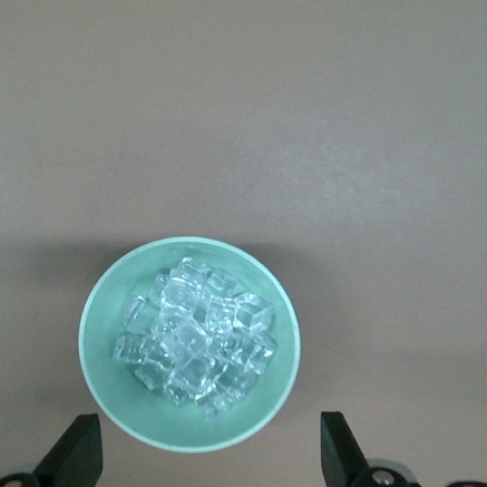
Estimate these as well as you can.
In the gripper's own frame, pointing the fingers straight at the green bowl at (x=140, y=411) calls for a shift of 5.4 centimetres left and 5.0 centimetres down.
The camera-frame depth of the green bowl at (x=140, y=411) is 28.9 centimetres.
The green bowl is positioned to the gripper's left.
